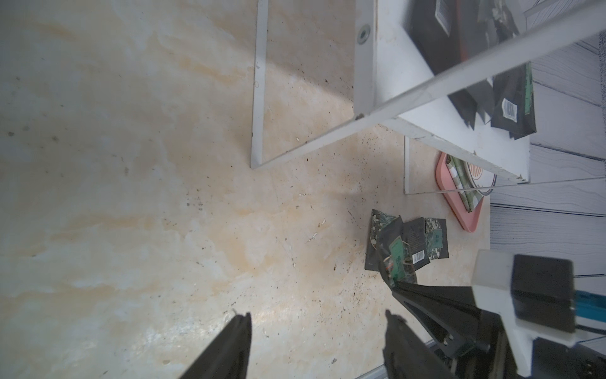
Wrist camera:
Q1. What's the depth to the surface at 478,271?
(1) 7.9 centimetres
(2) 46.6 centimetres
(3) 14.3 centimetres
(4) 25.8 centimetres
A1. 3

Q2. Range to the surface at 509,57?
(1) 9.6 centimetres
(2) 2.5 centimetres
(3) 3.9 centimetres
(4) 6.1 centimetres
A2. 4

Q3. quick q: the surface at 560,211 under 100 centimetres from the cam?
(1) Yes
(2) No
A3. 1

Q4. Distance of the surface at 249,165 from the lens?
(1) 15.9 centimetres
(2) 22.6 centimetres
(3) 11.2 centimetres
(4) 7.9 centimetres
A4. 2

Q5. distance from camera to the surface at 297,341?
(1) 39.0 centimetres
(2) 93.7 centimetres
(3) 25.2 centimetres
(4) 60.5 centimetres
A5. 3

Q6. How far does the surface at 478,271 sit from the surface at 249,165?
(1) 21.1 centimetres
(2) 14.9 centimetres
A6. 1

